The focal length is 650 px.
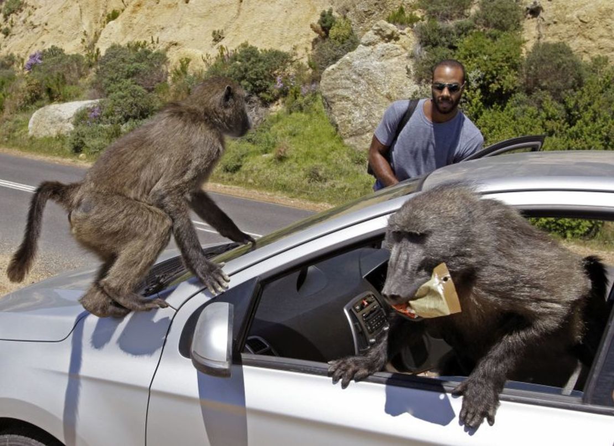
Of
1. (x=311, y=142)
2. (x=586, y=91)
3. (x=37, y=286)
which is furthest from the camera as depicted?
(x=311, y=142)

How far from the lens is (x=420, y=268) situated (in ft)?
8.02

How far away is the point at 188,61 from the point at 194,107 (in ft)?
66.5

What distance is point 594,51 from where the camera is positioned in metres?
17.1

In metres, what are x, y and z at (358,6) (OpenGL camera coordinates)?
(1.72, 7.22, -21.62)

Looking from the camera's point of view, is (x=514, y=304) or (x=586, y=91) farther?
(x=586, y=91)

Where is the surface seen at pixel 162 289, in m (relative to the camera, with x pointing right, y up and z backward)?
(-0.68, -0.31, -3.04)

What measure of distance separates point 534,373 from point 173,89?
2080cm

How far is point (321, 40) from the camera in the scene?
2197 cm

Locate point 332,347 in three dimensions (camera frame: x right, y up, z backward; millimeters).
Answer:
(122, -605, -3145)

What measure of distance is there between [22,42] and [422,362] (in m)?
32.4

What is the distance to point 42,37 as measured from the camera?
30156 millimetres

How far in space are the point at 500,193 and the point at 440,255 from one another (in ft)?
1.09

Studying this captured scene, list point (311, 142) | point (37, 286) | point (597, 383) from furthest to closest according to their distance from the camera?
1. point (311, 142)
2. point (37, 286)
3. point (597, 383)

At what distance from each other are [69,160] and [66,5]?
594 inches

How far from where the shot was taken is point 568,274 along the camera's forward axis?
2.45 m

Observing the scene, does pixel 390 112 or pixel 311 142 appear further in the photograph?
pixel 311 142

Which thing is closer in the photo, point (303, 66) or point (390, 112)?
point (390, 112)

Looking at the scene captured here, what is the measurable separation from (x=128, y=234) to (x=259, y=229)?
6894 mm

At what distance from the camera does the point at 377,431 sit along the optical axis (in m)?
2.23

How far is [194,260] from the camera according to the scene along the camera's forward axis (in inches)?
119

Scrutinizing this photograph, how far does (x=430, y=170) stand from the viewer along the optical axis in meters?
4.62

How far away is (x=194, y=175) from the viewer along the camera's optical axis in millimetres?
3990
